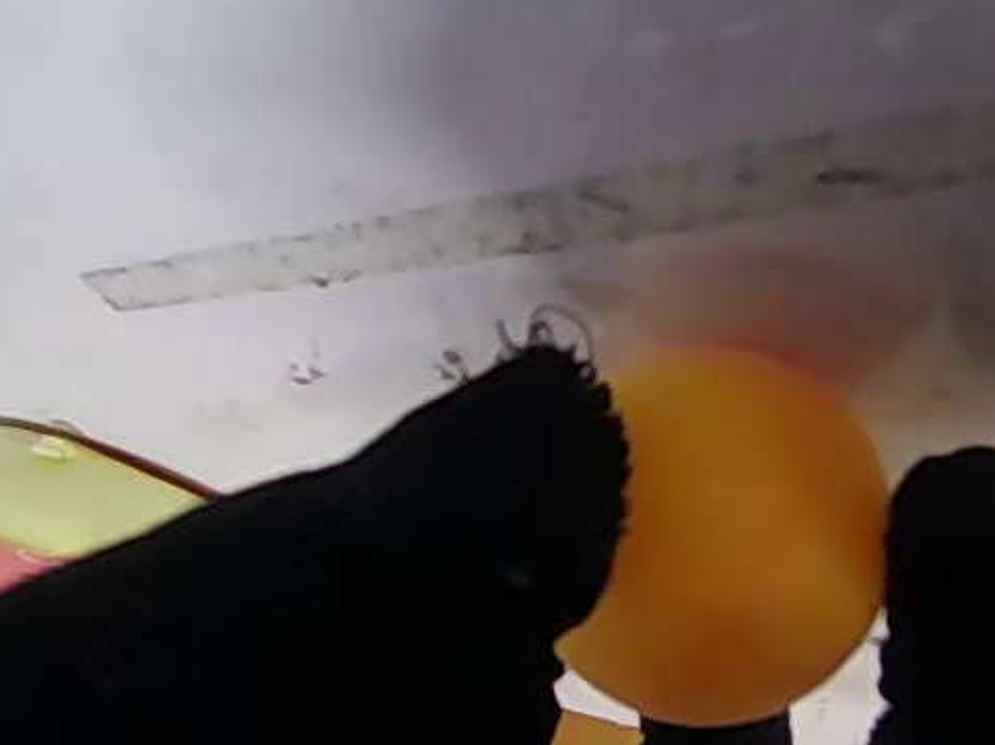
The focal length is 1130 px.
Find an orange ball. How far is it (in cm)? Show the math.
Location: (738, 606)
Endpoints: (700, 726), (771, 360)
Span in the image = √((771 − 700)² + (726 − 360)²) = 373 px
Physical span ≈ 3.9 cm
Depth = focal length × physical span / span in the image = 1130 × 3.9 / 373 = 11.8 cm
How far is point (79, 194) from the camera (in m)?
0.131
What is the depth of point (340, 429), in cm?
17.5
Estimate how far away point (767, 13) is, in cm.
8.0
